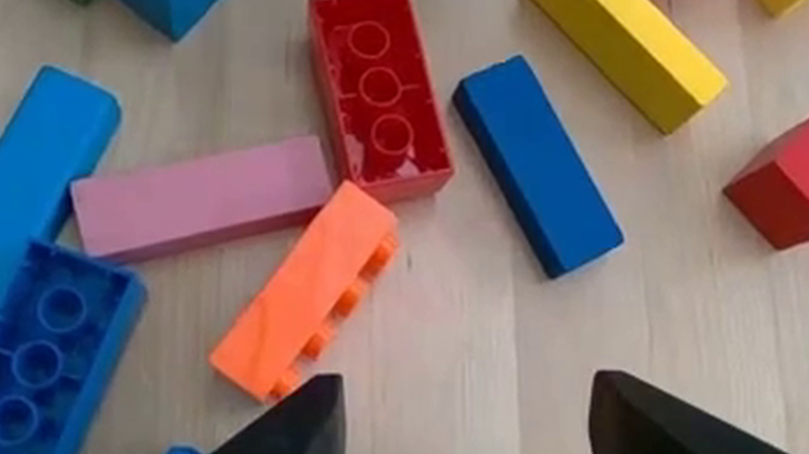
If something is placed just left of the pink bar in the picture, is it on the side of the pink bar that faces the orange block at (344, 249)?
no
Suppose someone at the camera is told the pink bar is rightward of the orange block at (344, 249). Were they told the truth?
no
